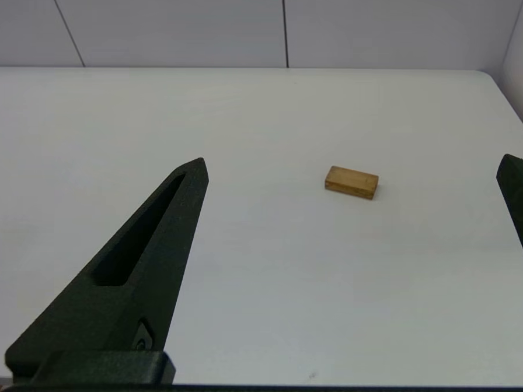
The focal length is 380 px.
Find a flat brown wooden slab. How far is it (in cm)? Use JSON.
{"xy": [351, 182], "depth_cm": 43.0}
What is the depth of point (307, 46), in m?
0.671
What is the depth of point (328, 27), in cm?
64.6
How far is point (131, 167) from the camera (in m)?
0.479
